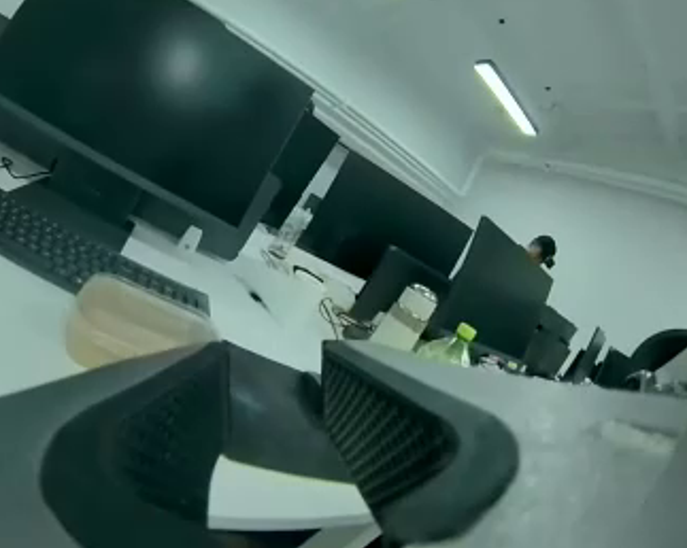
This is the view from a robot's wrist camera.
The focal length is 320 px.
* **sensor-to-spot at pixel (281, 98) distance:** 50.4cm
* **proximity winner the spot at pixel (213, 277) vs the spot at pixel (366, 173):** the spot at pixel (213, 277)
* **the spot at pixel (539, 105) depth value:** 330.5cm
* **depth order the spot at pixel (524, 94) vs the spot at pixel (449, 385) - farther:** the spot at pixel (524, 94)
* **the spot at pixel (413, 75) z distance from camera:** 335.3cm
